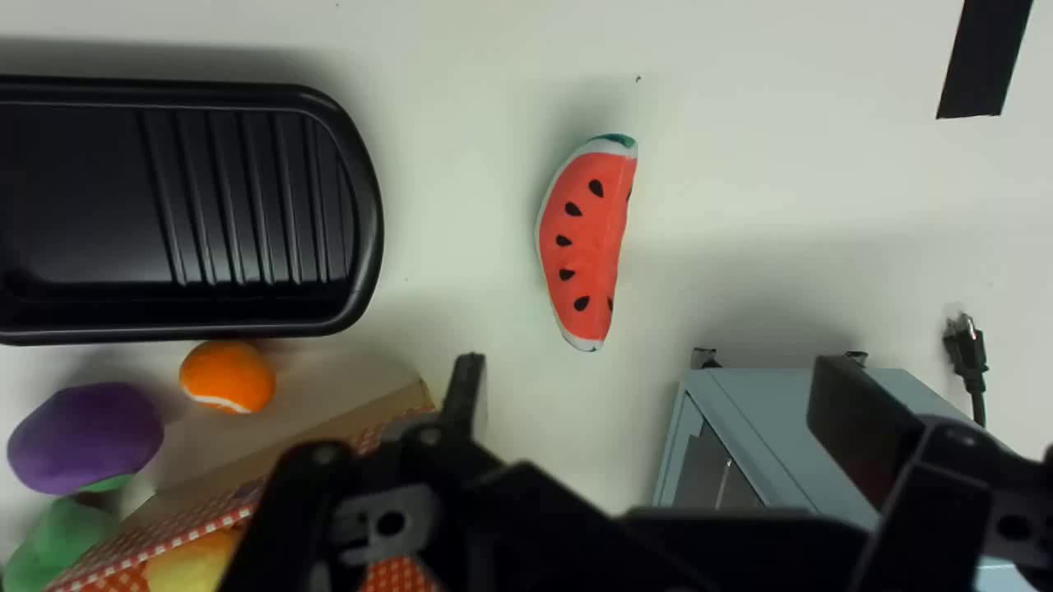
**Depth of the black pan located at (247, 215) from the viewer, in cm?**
37.3 centimeters.

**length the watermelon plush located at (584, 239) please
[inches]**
5.1 inches.

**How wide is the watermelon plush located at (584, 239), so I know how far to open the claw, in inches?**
2.2 inches.

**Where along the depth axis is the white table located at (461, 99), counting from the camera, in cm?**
36.8 centimeters.

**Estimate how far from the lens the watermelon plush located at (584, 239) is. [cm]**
37.3 centimeters.

